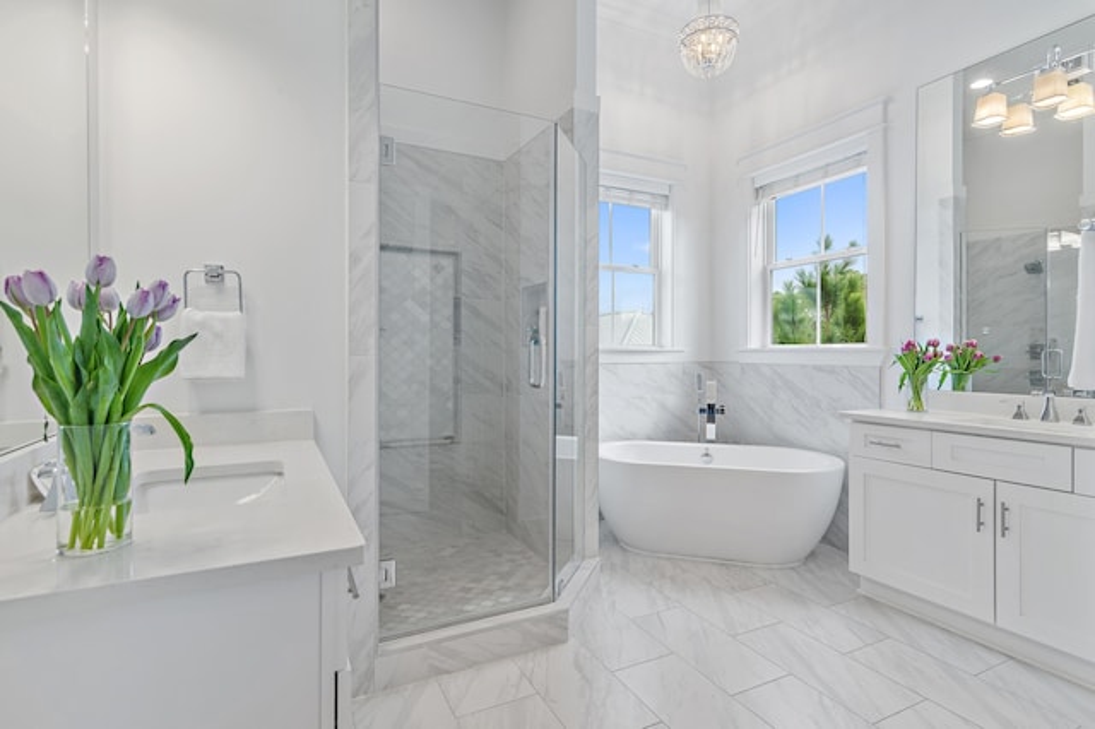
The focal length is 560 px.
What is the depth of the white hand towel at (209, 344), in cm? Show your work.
Opposite edges: (211, 310), (211, 378)
Real span ≈ 20.4 cm
Span in the image = 378 - 310 = 68 px
Depth = focal length · real span / span in the image = 560 · 20.4 / 68 = 168.0 cm
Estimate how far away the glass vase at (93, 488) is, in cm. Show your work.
Opposite edges: (92, 426), (95, 553)
Real span ≈ 18.8 cm
Span in the image = √((95 - 92)² + (553 - 426)²) = 127 px
Depth = focal length · real span / span in the image = 560 · 18.8 / 127 = 82.9 cm
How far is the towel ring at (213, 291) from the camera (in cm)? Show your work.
Opposite edges: (182, 288), (243, 288)
Real span ≈ 19.0 cm
Span in the image = 243 - 182 = 61 px
Depth = focal length · real span / span in the image = 560 · 19.0 / 61 = 174.4 cm
